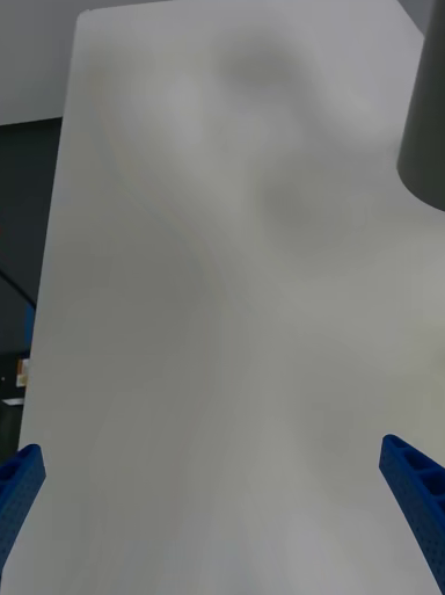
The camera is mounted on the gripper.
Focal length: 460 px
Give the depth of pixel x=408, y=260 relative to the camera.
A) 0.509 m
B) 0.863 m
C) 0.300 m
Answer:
A) 0.509 m
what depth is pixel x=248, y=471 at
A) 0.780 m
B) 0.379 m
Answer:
B) 0.379 m
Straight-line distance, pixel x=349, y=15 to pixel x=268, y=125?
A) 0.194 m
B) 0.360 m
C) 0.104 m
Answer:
B) 0.360 m
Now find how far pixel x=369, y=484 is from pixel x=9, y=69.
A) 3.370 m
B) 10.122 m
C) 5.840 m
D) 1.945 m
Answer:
D) 1.945 m
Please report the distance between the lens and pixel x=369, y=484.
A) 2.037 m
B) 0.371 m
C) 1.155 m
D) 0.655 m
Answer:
B) 0.371 m
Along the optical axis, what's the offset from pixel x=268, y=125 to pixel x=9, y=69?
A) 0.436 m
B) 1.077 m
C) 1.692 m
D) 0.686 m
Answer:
B) 1.077 m
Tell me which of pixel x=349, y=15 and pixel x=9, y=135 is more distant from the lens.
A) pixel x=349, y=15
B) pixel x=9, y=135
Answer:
B) pixel x=9, y=135
